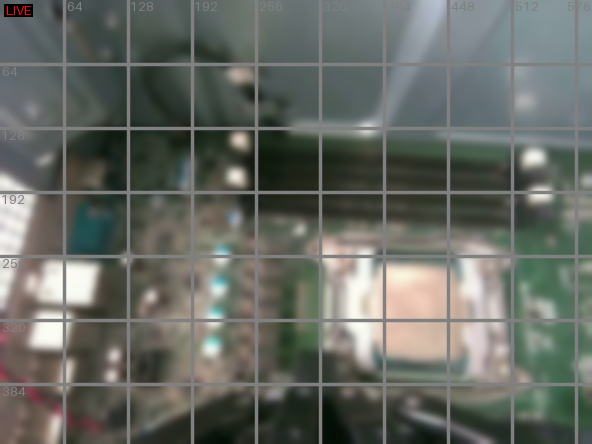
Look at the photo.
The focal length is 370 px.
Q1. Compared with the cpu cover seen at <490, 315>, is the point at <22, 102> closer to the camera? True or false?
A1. True.

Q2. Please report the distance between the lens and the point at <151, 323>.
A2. 16.9cm.

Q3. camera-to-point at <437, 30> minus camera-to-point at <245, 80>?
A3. -3.2cm.

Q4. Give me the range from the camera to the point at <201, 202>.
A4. 18.7cm.

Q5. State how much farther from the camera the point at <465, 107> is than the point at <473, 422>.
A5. 8.2cm.

